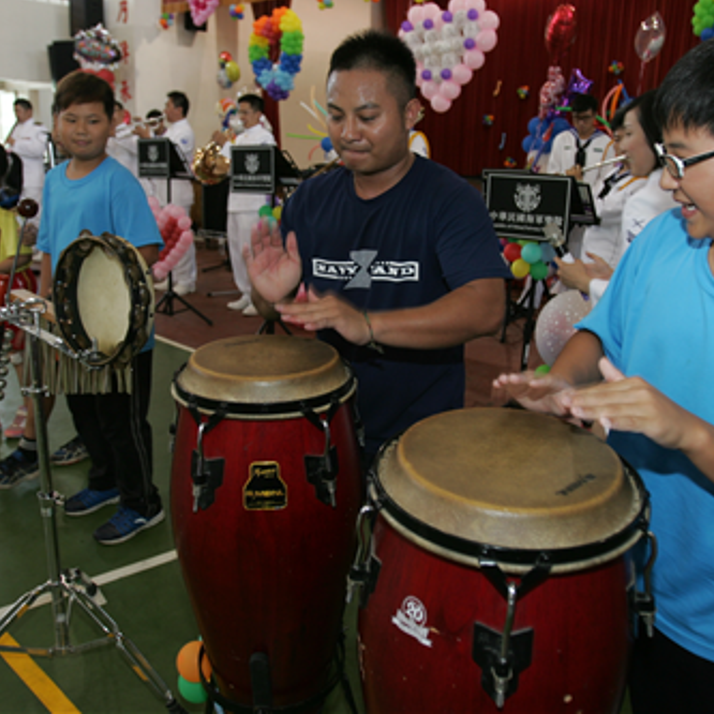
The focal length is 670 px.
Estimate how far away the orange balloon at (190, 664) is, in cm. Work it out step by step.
Edge pixels: (194, 640), (194, 683)
Physical size ≈ 12.5 cm
Apparent size = 683 - 640 = 43 px
Depth = focal length · physical size / apparent size = 670 · 12.5 / 43 = 194.8 cm
